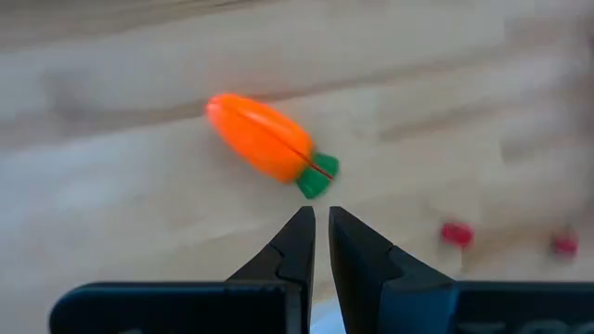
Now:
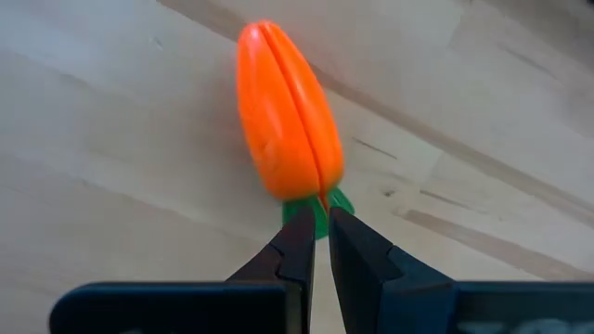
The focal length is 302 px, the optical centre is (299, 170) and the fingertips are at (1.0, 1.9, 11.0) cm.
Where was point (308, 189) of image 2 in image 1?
[301, 167]
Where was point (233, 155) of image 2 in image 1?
[250, 175]
